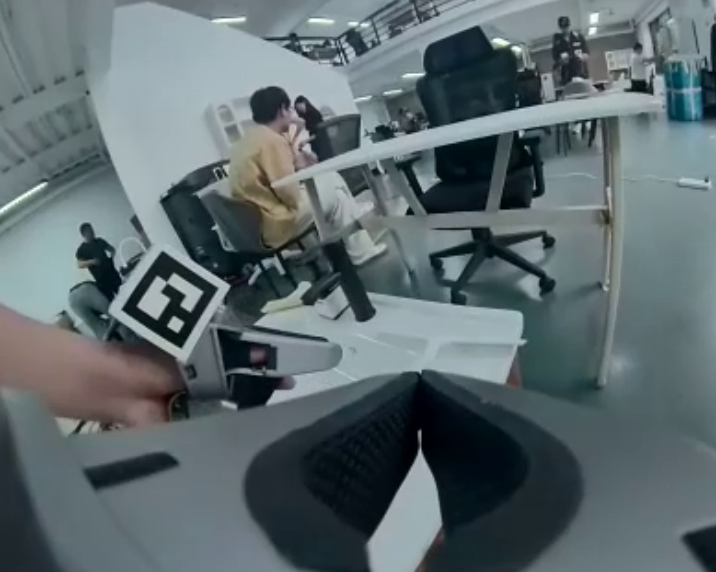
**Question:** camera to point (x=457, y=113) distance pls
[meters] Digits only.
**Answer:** 1.081

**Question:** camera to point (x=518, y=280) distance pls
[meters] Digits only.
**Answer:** 1.124

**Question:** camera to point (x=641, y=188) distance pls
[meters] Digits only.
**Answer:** 1.176

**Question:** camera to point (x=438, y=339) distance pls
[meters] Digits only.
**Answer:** 0.444

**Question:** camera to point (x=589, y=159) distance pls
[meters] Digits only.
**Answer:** 1.864

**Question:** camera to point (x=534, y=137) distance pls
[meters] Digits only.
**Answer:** 0.708

